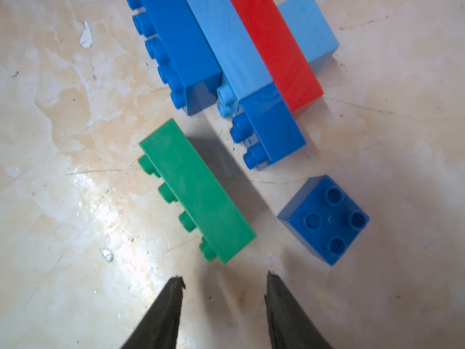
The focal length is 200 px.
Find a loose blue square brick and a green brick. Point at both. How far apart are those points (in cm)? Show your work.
Loose blue square brick: pixel (324, 218), depth ≈ 10.6 cm
Green brick: pixel (196, 189), depth ≈ 9.7 cm
Difference in the image plane ≈ 6.7 cm
Depth difference = 10.6 − 9.7 = 0.9 cm
Straight-line distance = √(difference in the image plane² + depth difference²) = √(6.7² + 0.9²) = 6.8 cm
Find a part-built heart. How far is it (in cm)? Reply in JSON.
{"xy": [237, 50], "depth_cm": 10.1}
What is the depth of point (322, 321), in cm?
11.9
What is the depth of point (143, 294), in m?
0.118
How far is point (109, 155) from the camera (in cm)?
12.4
